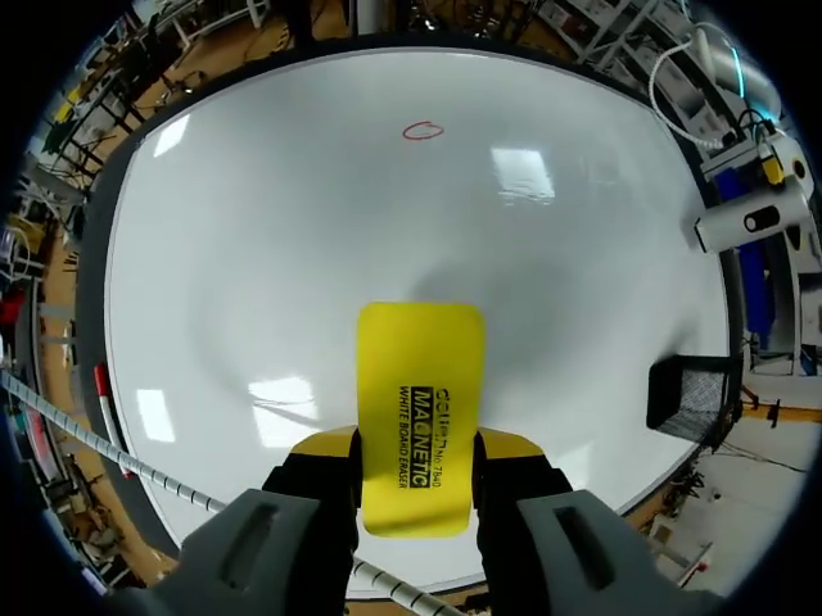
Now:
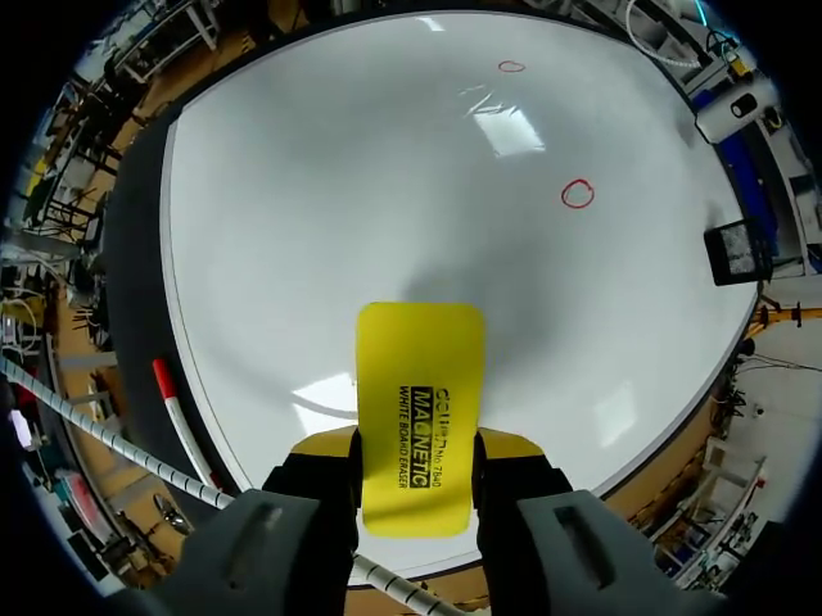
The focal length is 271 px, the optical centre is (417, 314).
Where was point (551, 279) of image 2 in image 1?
[349, 418]
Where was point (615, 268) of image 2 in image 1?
hidden
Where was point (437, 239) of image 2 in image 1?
[249, 355]
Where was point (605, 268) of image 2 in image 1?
hidden
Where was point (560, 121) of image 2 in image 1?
[451, 213]
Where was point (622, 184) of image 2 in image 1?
[517, 308]
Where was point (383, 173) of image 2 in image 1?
[226, 277]
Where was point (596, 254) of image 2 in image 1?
hidden
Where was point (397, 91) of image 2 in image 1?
[271, 172]
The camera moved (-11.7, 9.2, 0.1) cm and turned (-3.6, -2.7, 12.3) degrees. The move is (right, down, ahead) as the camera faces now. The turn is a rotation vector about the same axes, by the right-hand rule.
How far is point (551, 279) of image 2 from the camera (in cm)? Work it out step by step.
Match in image 1: (349, 418)
Lens distortion: too large to triangulate
Depth by eye ≈ 17.4 cm
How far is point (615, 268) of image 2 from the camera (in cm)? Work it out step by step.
Match in image 1: hidden, so can't triangulate
Depth by eye ≈ 17.7 cm
